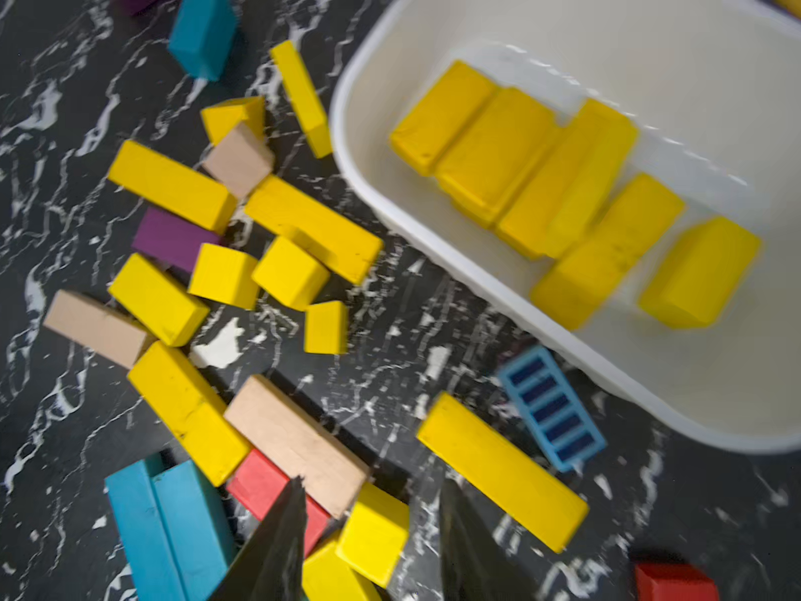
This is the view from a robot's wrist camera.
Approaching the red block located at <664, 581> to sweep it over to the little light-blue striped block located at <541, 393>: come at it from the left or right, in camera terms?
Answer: right
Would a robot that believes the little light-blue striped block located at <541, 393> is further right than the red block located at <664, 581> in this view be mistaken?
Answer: yes
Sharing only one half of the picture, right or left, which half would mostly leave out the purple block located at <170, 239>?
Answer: right
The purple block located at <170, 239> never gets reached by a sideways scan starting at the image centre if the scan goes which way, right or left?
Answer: right
